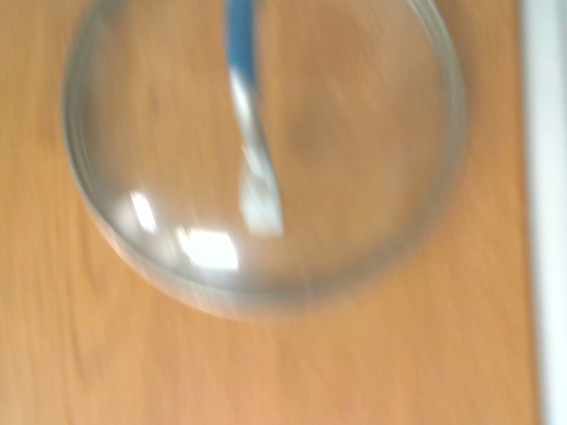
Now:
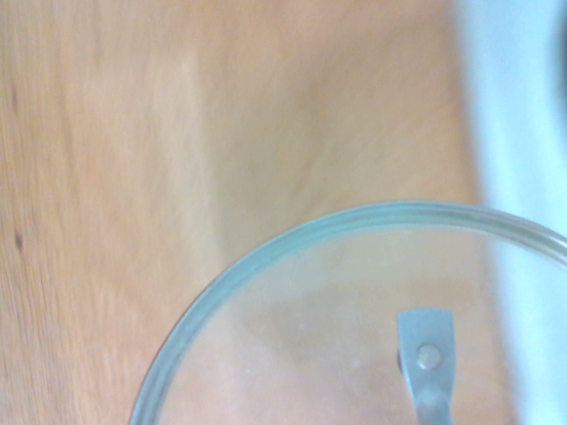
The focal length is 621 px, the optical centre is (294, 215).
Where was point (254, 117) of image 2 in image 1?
out of view
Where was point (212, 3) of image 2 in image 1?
out of view
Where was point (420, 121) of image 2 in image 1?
out of view
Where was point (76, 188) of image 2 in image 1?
out of view
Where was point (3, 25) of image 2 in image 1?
out of view
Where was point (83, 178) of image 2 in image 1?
out of view
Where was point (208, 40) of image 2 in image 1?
out of view
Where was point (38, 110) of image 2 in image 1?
out of view
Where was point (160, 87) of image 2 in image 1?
out of view
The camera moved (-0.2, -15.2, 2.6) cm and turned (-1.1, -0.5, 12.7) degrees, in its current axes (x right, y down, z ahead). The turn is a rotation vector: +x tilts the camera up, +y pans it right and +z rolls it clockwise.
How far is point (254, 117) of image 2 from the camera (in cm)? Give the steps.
In image 1: out of view, so can't triangulate
Depth by eye ≈ 24.8 cm
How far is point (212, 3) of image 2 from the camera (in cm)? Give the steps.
In image 1: out of view, so can't triangulate
Depth by eye ≈ 25.1 cm
